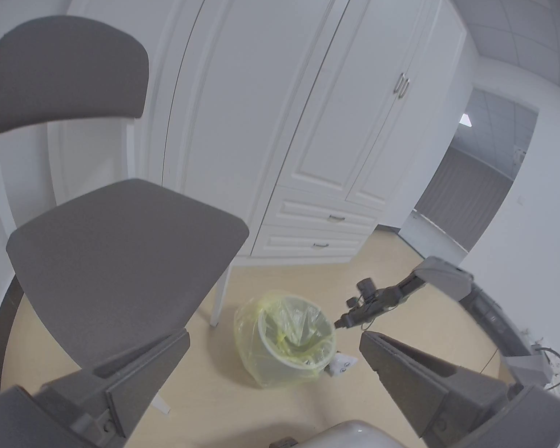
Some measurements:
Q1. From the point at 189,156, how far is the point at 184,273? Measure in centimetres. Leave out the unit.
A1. 43.6

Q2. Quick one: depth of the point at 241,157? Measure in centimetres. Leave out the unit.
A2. 61.4

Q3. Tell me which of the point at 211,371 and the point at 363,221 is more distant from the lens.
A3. point at 363,221

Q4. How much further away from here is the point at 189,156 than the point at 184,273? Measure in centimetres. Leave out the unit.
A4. 29.9

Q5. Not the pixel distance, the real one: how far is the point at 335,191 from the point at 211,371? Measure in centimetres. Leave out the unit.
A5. 87.0

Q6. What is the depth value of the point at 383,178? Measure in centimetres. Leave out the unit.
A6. 94.3

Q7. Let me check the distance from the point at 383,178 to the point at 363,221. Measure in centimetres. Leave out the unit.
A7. 28.3

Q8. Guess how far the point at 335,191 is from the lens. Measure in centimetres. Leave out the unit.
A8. 86.6

